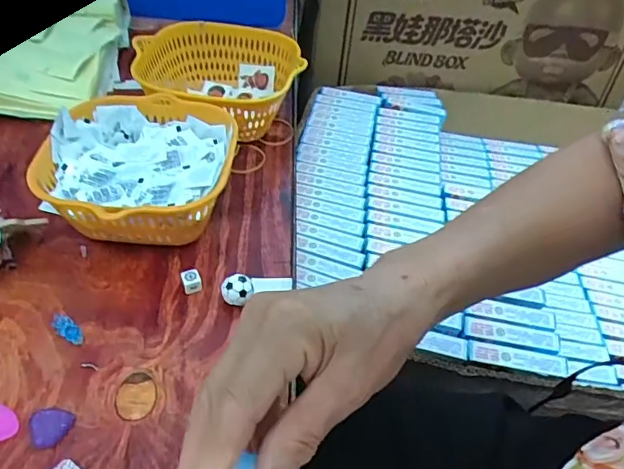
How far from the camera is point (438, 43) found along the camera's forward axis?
0.759 m

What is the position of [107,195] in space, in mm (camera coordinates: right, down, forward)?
(-150, -29, 374)

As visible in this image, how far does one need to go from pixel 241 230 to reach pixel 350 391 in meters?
0.219

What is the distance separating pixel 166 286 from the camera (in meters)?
0.363

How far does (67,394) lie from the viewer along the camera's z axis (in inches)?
11.98

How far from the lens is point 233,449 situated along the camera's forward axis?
0.658 feet

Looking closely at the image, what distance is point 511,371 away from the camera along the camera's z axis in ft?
1.532

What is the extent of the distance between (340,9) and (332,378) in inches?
26.93

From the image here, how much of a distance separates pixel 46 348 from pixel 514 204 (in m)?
0.307

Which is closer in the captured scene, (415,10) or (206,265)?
(206,265)

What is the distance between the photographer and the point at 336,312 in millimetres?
223

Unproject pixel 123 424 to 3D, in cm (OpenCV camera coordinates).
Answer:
(-11.0, 11.1, 29.5)

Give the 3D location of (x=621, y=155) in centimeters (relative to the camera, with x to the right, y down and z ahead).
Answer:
(18.7, -4.7, 30.5)

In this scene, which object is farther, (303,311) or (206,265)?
(206,265)

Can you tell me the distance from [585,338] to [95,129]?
550mm

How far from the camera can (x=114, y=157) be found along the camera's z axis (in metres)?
0.409

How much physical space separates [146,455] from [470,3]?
70.9 cm

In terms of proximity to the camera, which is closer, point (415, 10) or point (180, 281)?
point (180, 281)

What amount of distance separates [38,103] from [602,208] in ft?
1.586

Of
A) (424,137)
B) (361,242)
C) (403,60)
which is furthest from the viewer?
(403,60)

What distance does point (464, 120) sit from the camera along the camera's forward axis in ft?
2.700

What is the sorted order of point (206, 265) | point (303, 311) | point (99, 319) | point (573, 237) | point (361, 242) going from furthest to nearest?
point (361, 242) → point (206, 265) → point (99, 319) → point (573, 237) → point (303, 311)

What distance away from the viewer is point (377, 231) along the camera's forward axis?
57.1 cm
